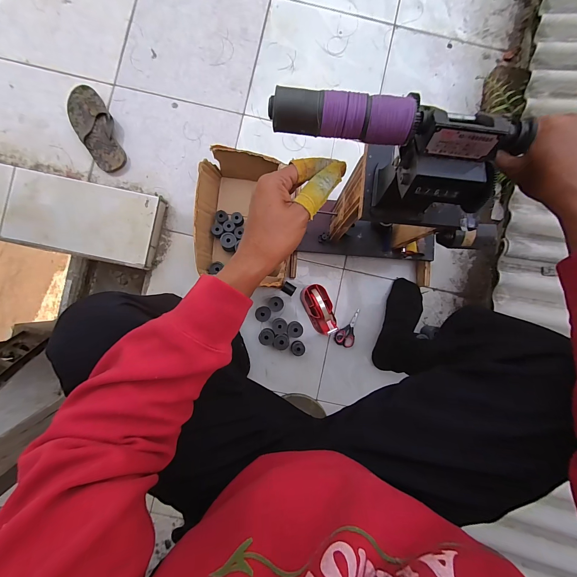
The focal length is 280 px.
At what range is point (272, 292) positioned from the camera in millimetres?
833

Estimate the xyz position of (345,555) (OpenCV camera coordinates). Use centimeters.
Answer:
(4.3, 19.8, 20.7)

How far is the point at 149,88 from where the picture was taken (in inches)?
32.72

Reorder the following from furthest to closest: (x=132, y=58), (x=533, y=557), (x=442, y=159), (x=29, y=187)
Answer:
(x=132, y=58) > (x=29, y=187) > (x=533, y=557) > (x=442, y=159)

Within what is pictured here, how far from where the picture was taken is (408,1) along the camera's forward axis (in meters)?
0.861

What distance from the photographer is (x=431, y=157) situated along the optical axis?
316 millimetres

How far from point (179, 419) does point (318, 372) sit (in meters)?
0.582

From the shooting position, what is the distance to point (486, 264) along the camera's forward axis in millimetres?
846

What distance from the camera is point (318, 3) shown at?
851 mm

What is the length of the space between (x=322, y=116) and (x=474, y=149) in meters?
0.169

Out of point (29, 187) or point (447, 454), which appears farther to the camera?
point (29, 187)

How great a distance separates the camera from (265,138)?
83.9cm

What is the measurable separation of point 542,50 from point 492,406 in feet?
2.849

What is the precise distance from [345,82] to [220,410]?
96.3cm

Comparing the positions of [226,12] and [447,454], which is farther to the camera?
[226,12]

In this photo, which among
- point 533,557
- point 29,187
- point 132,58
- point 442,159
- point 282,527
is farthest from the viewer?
point 132,58

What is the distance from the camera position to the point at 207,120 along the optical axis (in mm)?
830

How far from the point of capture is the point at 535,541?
640 mm

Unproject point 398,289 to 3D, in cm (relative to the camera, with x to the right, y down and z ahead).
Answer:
(32.9, 0.4, 83.0)

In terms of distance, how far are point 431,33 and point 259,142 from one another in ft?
2.062

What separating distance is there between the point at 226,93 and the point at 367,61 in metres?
0.443

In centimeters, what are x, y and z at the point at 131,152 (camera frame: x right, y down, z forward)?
(-47.2, -40.8, 83.5)

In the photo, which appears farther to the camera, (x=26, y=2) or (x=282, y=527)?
(x=26, y=2)
